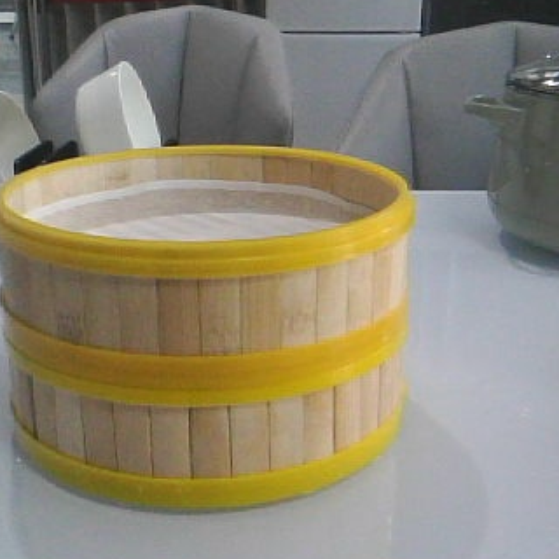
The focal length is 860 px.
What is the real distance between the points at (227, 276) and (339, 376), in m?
0.08
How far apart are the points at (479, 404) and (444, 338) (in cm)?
9.9
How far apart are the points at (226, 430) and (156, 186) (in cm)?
22.4
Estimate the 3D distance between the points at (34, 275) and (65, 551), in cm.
12.4
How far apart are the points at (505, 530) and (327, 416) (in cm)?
9.6
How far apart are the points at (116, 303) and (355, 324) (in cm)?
11.0
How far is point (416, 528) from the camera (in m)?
0.39
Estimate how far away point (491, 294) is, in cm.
66.5
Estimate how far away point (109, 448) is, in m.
0.40
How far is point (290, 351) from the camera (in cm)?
38.2
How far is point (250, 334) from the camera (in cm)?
37.4
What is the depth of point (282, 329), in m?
0.38
